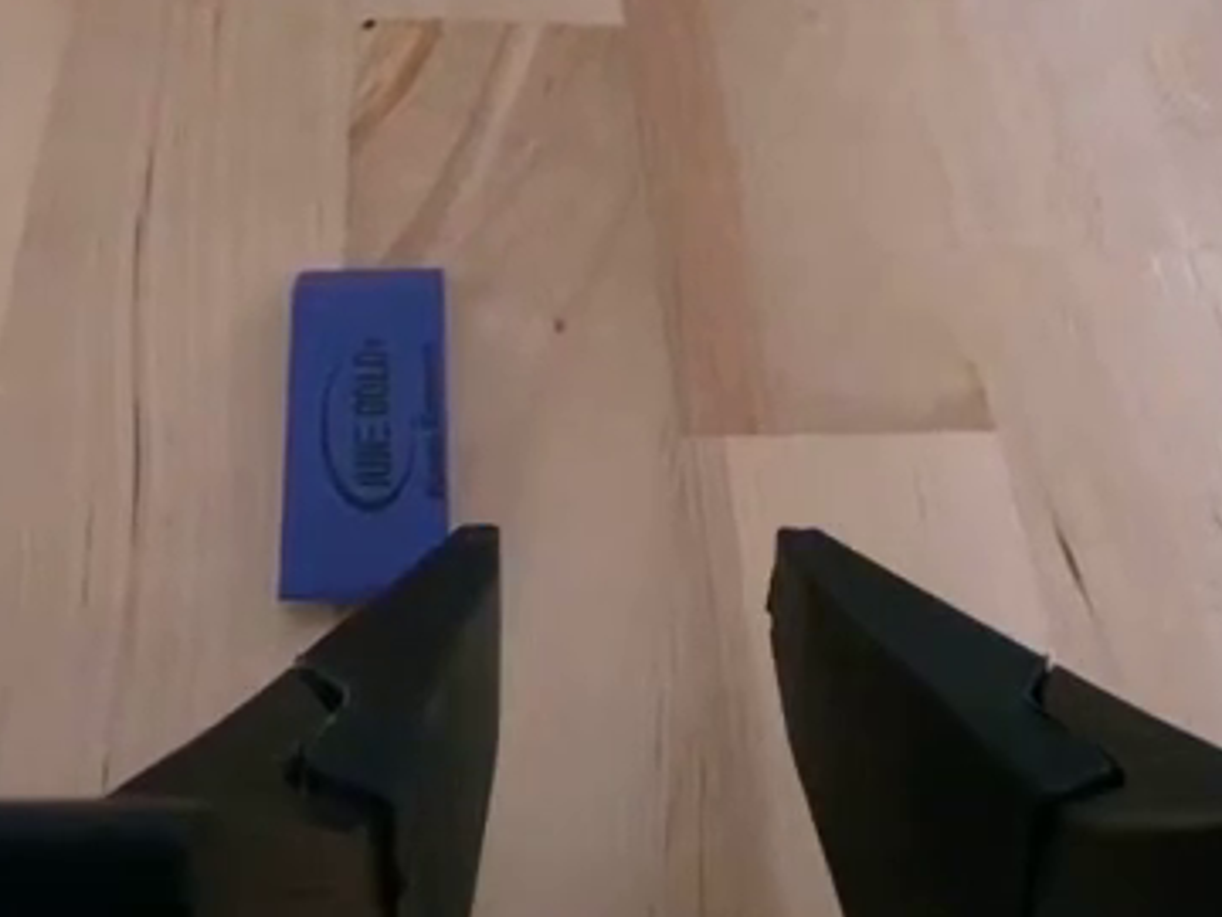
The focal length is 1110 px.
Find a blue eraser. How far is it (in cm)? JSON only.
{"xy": [368, 317], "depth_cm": 14.9}
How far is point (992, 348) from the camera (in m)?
0.165
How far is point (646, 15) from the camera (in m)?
0.192
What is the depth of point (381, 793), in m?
0.058
